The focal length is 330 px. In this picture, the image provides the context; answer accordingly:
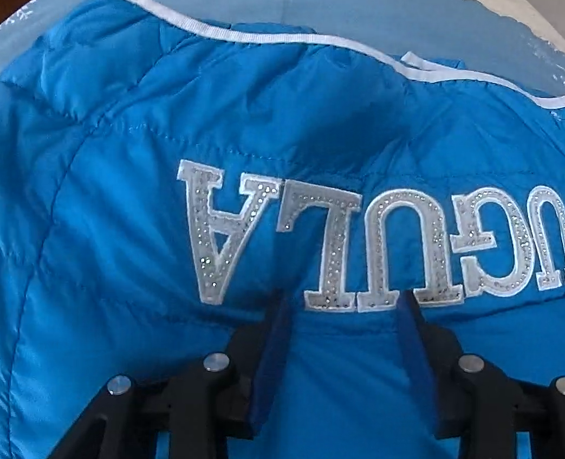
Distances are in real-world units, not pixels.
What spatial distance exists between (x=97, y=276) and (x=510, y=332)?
0.171 m

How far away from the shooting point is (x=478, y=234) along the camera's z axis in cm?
12.9

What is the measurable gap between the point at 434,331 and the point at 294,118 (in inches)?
3.85

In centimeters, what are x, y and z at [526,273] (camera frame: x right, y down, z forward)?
(11.2, 2.2, 12.4)

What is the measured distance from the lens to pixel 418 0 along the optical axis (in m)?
0.328

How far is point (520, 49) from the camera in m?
0.318

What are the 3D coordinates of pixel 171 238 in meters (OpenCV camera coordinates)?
(-0.041, 0.003, 0.117)

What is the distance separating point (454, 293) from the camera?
0.399 feet

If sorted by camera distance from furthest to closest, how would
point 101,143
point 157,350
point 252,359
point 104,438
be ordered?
point 101,143
point 157,350
point 252,359
point 104,438

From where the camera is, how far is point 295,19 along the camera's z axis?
0.836 ft

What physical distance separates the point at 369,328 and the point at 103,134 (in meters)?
0.139

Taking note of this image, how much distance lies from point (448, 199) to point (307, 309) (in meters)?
0.079

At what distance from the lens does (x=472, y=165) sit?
14.1 centimetres

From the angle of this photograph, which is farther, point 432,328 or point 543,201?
point 543,201

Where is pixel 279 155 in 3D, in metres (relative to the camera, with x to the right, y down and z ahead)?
(-0.002, -0.030, 0.133)

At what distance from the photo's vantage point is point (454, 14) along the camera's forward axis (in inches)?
12.79

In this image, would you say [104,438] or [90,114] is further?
[90,114]

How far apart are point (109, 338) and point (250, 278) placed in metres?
0.057

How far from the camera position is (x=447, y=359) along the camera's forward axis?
0.247ft

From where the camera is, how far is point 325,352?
11.5cm

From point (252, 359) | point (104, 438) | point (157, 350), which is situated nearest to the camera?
point (104, 438)

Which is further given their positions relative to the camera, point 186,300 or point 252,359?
point 186,300

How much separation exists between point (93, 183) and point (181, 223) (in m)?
0.044
